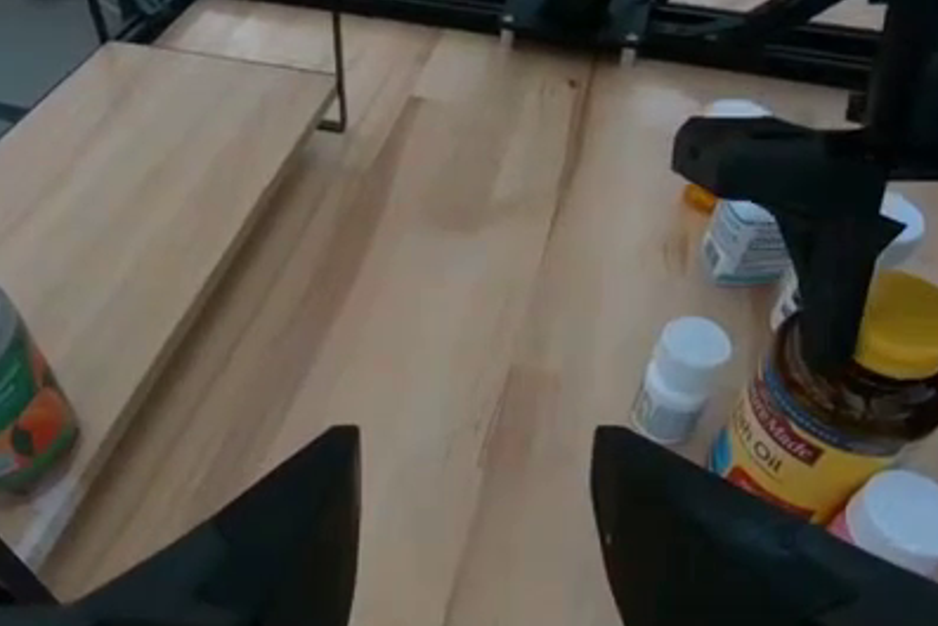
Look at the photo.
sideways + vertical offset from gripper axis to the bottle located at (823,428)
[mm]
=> It's 157 mm to the right and 89 mm down in the gripper's frame.
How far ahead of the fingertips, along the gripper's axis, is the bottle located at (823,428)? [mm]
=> 186 mm or so.
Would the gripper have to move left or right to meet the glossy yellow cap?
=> Right, no doubt.
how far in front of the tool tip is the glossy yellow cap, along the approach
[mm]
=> It's 176 mm.
